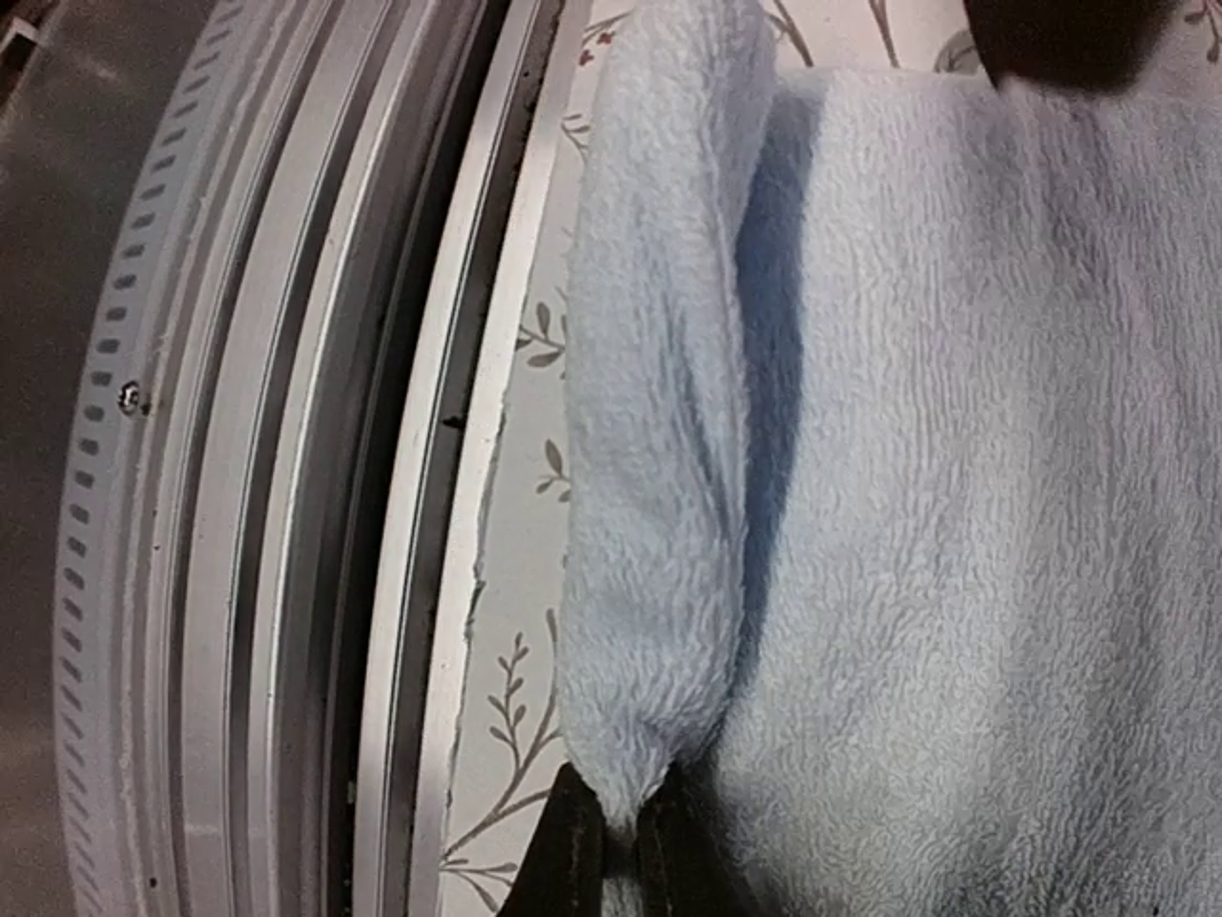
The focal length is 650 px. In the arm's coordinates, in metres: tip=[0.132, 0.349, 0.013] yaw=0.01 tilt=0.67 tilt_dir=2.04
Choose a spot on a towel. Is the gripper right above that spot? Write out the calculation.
Towel: at (892, 583)
Going straight down, the gripper lands at: (622, 787)
Offset right in the image ≈ 0.041 m
Offset up in the image ≈ 0.032 m
Image right, in the arm's axes = (cos(yaw), sin(yaw)) = (cos(0.01), sin(0.01)) = (1.000, 0.010)
Image up, in the arm's axes = (-sin(yaw), cos(yaw)) = (-0.010, 1.000)
Move = offset right × image right + offset up × image up = 0.041 × (1.000, 0.010) + 0.032 × (-0.010, 1.000) = (0.041, 0.032) m
Goal = tip + move = (0.132, 0.349) + (0.041, 0.032) = (0.173, 0.381) m
Length of the move = √(0.041² + 0.032²) = 0.052 m
Lined up (within 0.02 m)? 0.052 ≥ 0.02, so no
